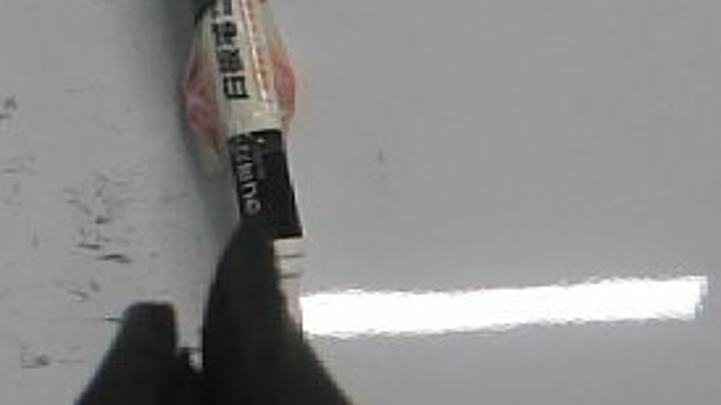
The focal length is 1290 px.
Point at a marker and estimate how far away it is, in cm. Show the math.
Location: (238, 85)
Edges: (185, 81), (290, 73)
Span in pixels = √((290 − 185)² + (81 − 73)²) = 105 px
True span ≈ 2.7 cm
Depth = focal length × true span / span in pixels = 1290 × 2.7 / 105 = 33.2 cm
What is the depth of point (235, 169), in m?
0.321
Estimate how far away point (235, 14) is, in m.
0.326
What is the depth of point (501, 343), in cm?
33.6
